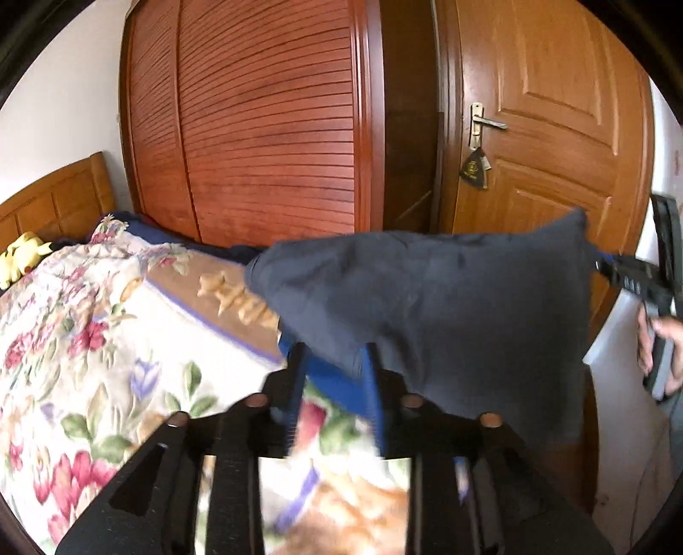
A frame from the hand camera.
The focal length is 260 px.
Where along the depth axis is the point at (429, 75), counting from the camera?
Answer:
56.7 cm
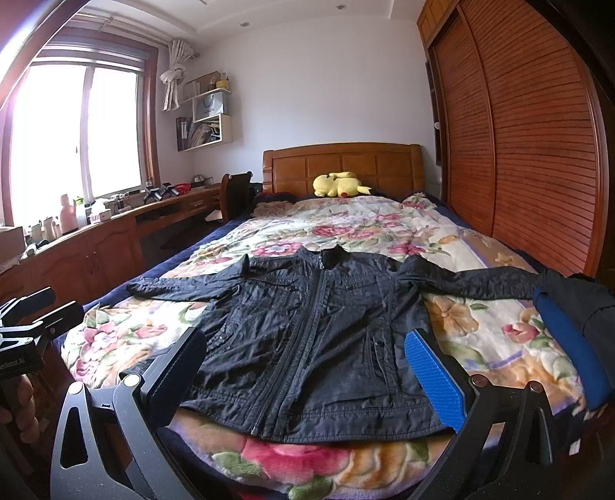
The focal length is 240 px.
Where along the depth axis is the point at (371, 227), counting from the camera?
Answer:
118.0 cm
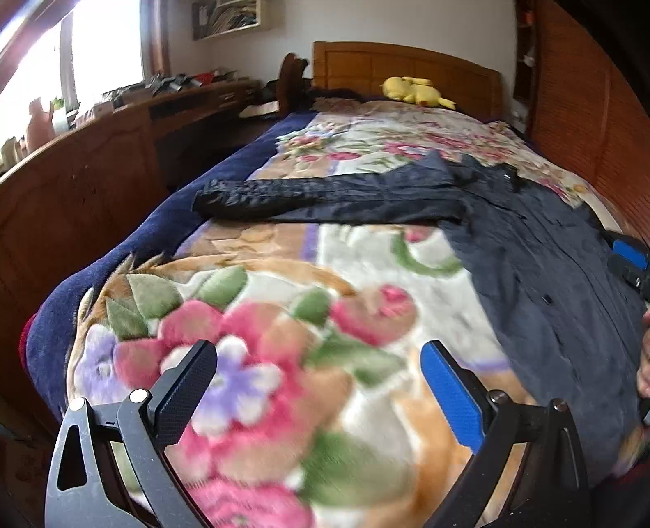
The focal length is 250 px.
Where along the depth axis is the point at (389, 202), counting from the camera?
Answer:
35.8 cm
